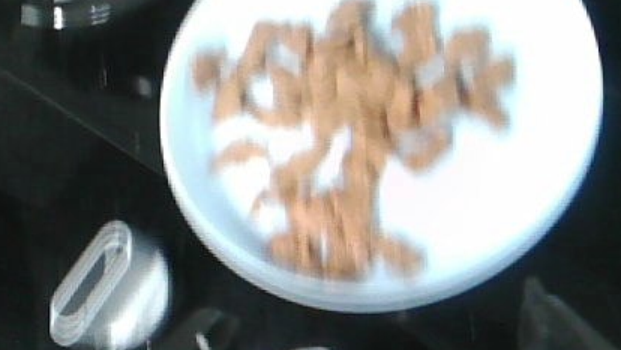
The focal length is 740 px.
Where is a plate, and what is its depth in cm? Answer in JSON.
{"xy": [489, 200], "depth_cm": 29.8}
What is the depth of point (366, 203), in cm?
31.3
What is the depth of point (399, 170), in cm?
31.7
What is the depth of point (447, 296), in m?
0.294
